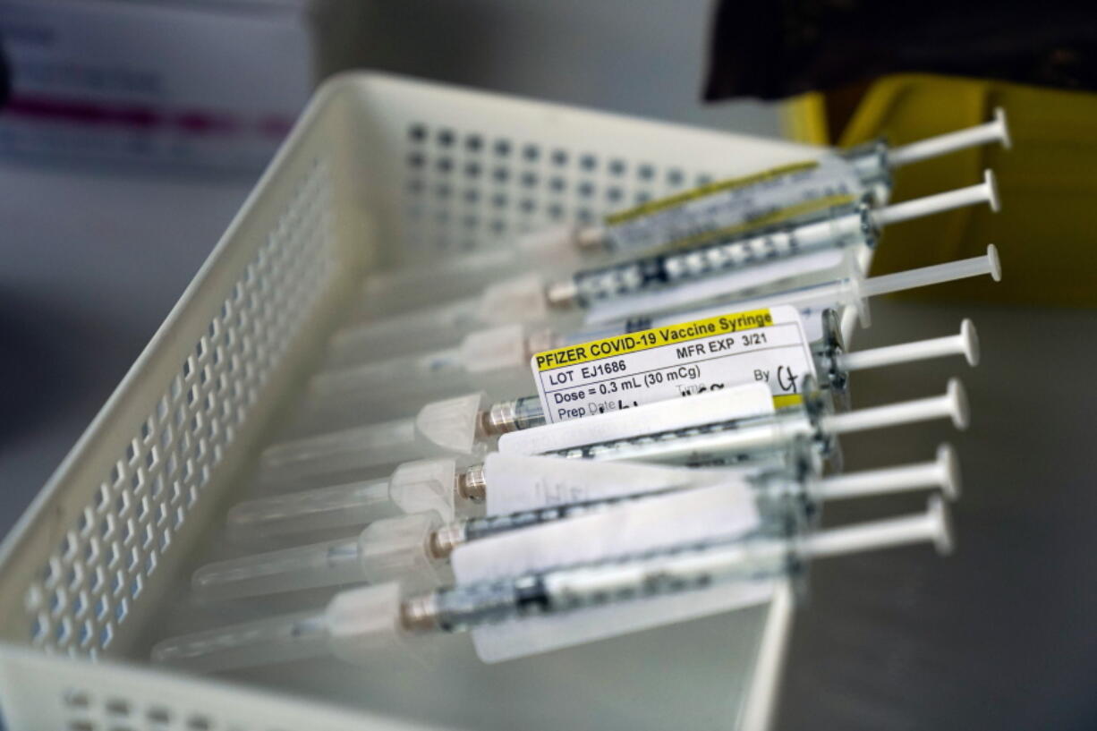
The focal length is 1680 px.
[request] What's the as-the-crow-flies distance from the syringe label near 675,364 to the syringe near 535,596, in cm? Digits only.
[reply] 5.8
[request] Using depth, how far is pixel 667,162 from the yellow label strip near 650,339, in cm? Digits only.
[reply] 10.9
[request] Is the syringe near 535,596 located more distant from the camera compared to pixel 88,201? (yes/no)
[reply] No.
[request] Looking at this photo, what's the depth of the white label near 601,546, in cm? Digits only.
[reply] 30.1
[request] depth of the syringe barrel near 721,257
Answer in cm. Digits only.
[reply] 37.7
